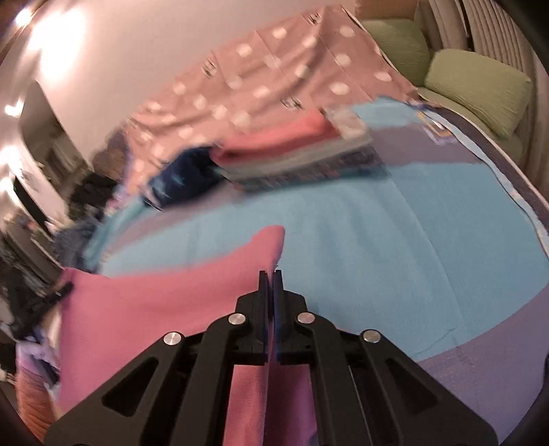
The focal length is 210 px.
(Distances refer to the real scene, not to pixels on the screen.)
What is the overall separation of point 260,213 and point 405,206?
0.187 m

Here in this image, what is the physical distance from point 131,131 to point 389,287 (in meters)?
1.452

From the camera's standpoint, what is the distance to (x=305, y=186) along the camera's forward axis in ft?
0.949

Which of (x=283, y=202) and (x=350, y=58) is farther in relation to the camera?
(x=350, y=58)

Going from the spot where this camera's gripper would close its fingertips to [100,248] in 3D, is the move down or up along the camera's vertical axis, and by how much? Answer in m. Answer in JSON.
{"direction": "down", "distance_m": 0.078}

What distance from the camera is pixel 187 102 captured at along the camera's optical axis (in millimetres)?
902

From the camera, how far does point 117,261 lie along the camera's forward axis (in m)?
0.392

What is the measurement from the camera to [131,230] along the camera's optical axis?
492 mm

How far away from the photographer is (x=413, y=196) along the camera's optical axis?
0.221m

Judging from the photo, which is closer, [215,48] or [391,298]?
[391,298]

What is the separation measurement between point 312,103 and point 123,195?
104.6cm

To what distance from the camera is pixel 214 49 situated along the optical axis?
31.83 inches

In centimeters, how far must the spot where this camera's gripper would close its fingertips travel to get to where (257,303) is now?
3.9

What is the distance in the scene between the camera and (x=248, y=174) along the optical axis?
303 millimetres

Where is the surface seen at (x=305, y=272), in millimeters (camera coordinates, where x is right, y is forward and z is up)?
(33, 200, -47)

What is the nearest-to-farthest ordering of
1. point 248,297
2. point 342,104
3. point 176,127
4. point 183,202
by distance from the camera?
point 248,297 → point 183,202 → point 342,104 → point 176,127

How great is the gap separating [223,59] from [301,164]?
961 mm

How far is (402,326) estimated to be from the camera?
0.130m

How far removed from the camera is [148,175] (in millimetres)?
898

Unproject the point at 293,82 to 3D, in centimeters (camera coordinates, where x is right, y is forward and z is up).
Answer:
(8.6, 71.5, 56.8)

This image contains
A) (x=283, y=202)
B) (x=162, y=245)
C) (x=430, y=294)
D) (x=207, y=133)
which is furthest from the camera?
(x=207, y=133)

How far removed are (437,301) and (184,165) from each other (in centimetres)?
41.6

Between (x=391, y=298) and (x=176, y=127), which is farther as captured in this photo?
(x=176, y=127)

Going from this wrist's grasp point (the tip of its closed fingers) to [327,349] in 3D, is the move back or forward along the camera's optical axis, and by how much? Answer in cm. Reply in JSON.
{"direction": "back", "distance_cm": 7.0}

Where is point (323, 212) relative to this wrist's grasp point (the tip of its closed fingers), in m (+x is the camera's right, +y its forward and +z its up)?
(0.060, 0.118, 0.050)

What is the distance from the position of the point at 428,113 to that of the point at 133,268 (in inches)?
30.16

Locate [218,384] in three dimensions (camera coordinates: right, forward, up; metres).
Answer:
(-0.015, 0.045, -0.045)
